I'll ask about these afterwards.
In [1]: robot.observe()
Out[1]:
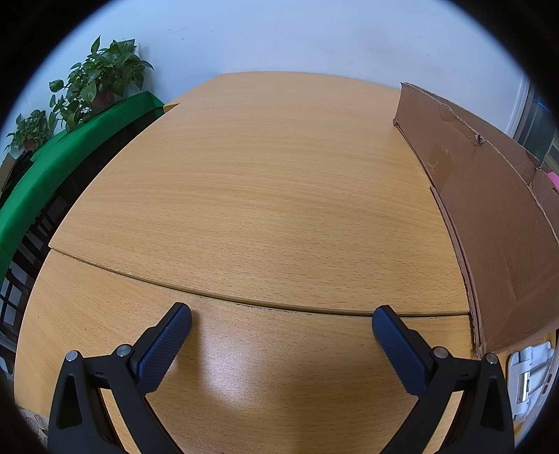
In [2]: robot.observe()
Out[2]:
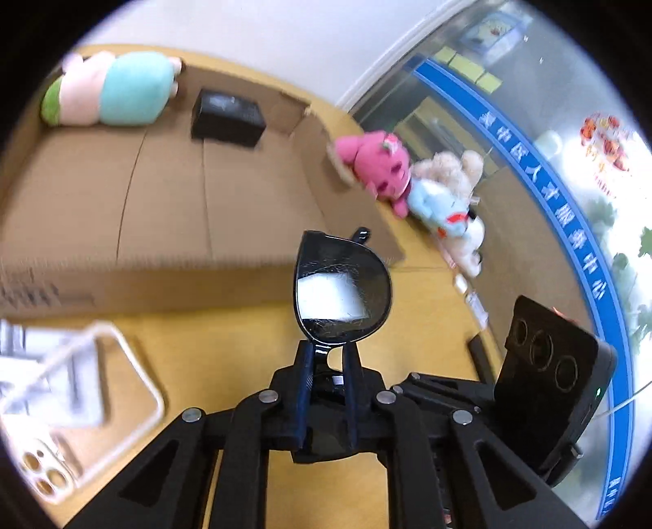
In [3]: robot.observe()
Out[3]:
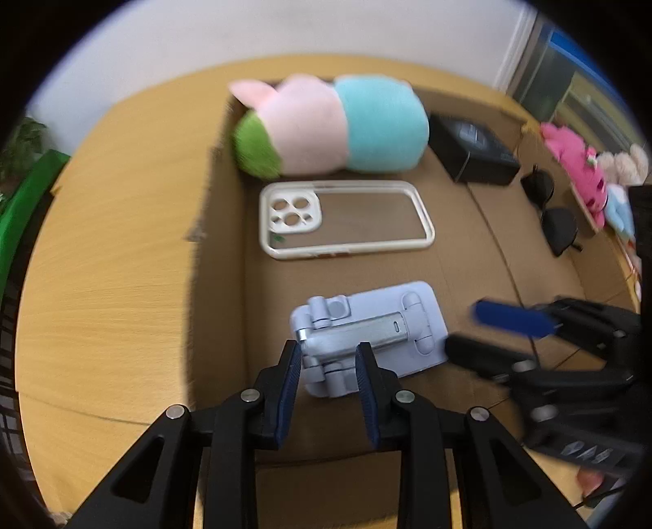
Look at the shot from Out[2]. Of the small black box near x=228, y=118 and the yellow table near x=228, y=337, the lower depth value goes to the yellow table.
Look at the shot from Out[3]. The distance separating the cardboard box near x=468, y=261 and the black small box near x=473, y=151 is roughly 0.132 meters.
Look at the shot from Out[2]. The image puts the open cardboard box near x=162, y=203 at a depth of 0.194 meters.
